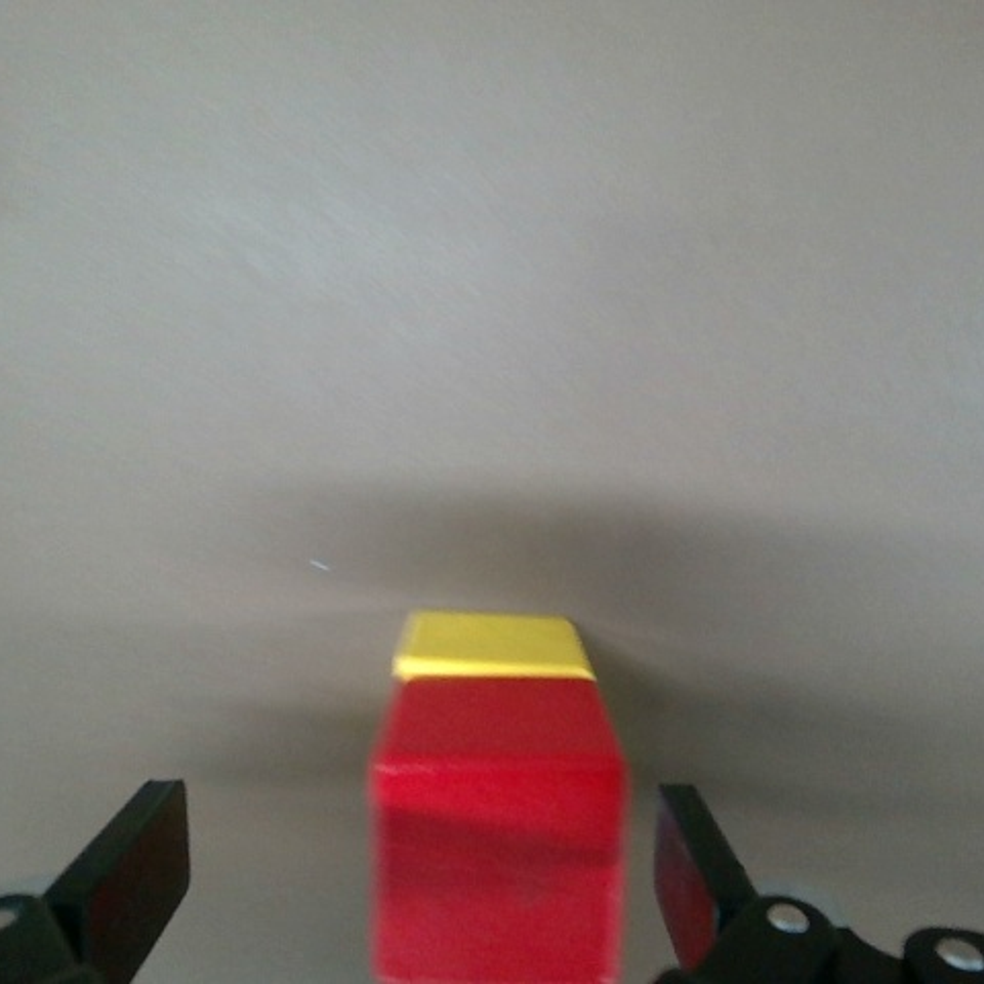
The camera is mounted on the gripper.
Give the vertical distance between the gripper's pointing direction and the red block @ 497,773 in the hand-mounted camera view. Answer in centimeters. Positive means up. 0.9
Please say distance from gripper finger tip until the yellow block @ 447,644. Answer in centimeters. 6.0
Exercise: find the lateral displacement from the fingertips to the red block @ 497,773. Answer in centimeters. Count right as positive. 1.5
